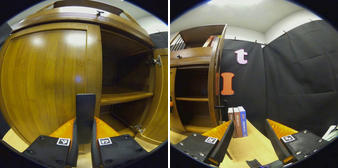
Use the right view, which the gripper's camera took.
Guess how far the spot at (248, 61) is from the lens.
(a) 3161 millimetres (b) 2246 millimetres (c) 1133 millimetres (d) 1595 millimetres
(c) 1133 millimetres
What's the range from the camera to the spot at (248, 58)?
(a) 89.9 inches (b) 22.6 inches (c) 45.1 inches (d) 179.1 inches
(c) 45.1 inches
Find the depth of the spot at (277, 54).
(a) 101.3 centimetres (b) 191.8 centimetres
(a) 101.3 centimetres
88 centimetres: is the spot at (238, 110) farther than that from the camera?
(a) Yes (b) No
(b) No
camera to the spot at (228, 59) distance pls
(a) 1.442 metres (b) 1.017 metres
(b) 1.017 metres
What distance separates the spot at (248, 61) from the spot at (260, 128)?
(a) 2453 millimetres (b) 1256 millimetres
(b) 1256 millimetres
